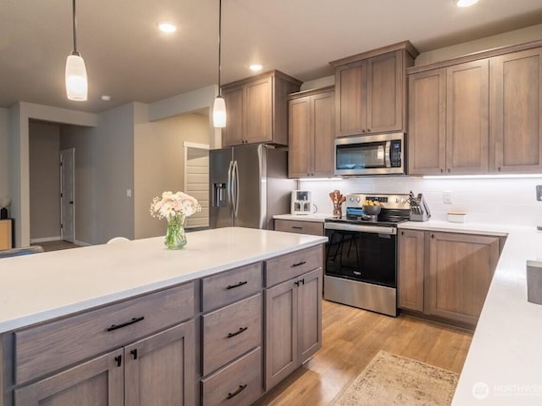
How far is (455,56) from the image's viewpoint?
10.9 feet

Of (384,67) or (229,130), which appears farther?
(229,130)

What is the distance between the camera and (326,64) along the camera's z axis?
3.79 m

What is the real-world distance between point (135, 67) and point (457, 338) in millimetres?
4302

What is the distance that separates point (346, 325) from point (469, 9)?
282 centimetres

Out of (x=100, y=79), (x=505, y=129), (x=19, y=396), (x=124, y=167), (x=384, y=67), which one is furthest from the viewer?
(x=124, y=167)

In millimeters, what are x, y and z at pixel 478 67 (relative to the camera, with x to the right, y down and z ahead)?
(1834, -1199, 2960)

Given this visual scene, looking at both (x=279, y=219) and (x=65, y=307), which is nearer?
(x=65, y=307)

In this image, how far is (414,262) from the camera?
307 cm

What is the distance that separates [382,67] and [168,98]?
3284 millimetres

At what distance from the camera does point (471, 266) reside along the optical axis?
281 centimetres

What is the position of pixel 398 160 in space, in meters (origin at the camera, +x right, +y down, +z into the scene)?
(1.27, -0.43, 3.31)

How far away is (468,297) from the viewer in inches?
112

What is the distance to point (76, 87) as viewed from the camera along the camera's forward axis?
60.1 inches

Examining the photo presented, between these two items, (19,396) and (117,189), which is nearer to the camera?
(19,396)

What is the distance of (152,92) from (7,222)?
11.2 feet

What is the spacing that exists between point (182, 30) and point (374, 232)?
2.63 metres

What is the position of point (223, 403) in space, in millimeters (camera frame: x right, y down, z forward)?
(-235, 982, 1583)

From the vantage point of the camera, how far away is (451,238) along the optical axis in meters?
2.88

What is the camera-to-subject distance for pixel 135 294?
119 cm

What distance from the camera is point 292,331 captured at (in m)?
2.04

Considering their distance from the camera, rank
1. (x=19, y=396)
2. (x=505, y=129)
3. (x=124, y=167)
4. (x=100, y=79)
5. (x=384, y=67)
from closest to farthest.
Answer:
(x=19, y=396), (x=505, y=129), (x=384, y=67), (x=100, y=79), (x=124, y=167)

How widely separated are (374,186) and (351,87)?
1154mm
